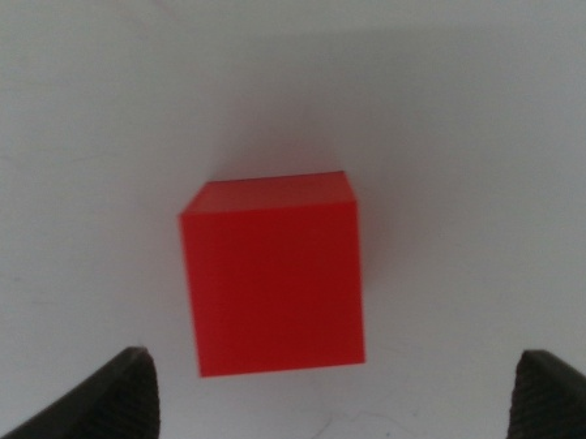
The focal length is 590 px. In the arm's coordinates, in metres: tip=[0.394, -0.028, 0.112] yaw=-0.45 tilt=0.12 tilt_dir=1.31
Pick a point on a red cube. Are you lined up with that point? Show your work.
Red cube: at (273, 275)
Going straight down, the gripper lands at: (331, 308)
Gap right in the image: about -0.016 m
Gap up in the image: about 0.009 m
Image right, in the arm's axes = (cos(yaw), sin(yaw)) = (cos(-0.45), sin(-0.45)) = (0.900, -0.435)
Image up, in the arm's axes = (-sin(yaw), cos(yaw)) = (0.435, 0.900)
Move = gap right * image right + gap up * image up = -0.016 * (0.900, -0.435) + 0.009 * (0.435, 0.900) = (-0.010, 0.015) m
Target = tip + move = (0.394, -0.028) + (-0.010, 0.015) = (0.384, -0.013) m
Length of the move = sqrt((-0.010)^2 + 0.015^2) = 0.018 m
Lined up (within 0.02 m)? 0.018 < 0.02, so yes
